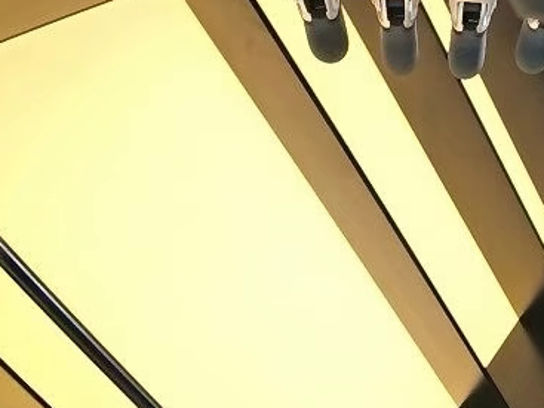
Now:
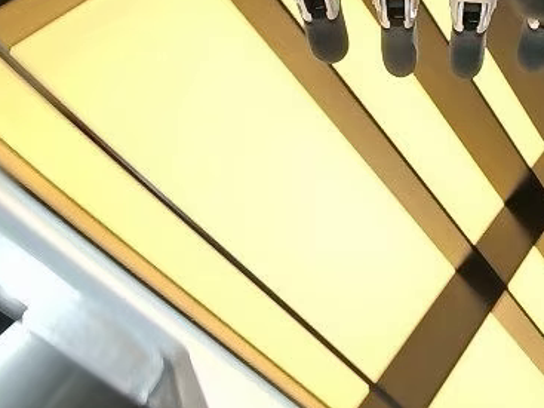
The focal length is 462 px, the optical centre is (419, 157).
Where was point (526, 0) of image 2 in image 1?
on the gripper
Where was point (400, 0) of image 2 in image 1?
on the gripper
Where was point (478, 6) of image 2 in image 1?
on the gripper
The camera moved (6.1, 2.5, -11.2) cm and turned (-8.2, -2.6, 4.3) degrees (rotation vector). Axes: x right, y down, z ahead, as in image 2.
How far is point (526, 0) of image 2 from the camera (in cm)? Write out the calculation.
Same point in image 1: it moves with the camera, so can't triangulate
Estimated depth ≈ 6.2 cm
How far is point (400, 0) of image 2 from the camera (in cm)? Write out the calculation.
Same point in image 1: it moves with the camera, so can't triangulate
Estimated depth ≈ 15.7 cm
